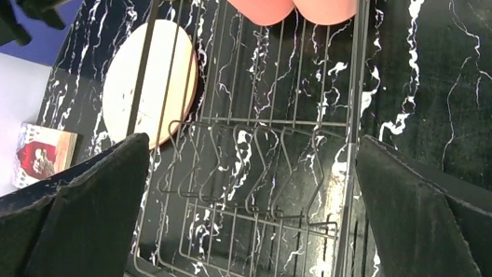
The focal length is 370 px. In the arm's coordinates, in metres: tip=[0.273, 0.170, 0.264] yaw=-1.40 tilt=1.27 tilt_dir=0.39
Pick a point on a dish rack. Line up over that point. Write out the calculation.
Dish rack: at (244, 217)
Going straight down, the gripper lands at: (400, 185)
Error right in the picture: about -0.174 m
Error up in the picture: about -0.028 m
Picture right, in the arm's axes = (cos(yaw), sin(yaw)) = (cos(-1.40), sin(-1.40)) = (0.170, -0.985)
Picture up, in the arm's axes = (-sin(yaw), cos(yaw)) = (0.985, 0.170)
Move = error right * picture right + error up * picture up = -0.174 * (0.170, -0.985) + (-0.028) * (0.985, 0.170) = (-0.057, 0.167) m
New position = tip + move = (0.273, 0.170) + (-0.057, 0.167) = (0.216, 0.337) m
Length of the move = sqrt((-0.057)^2 + 0.167^2) = 0.176 m
Lined up already (within 0.02 m)? 0.176 >= 0.02, so no
